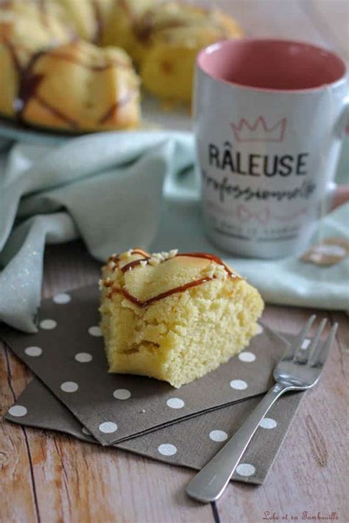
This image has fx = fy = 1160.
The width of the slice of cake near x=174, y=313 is 8.0 cm.
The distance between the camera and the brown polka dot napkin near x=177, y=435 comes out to 54.5 cm.
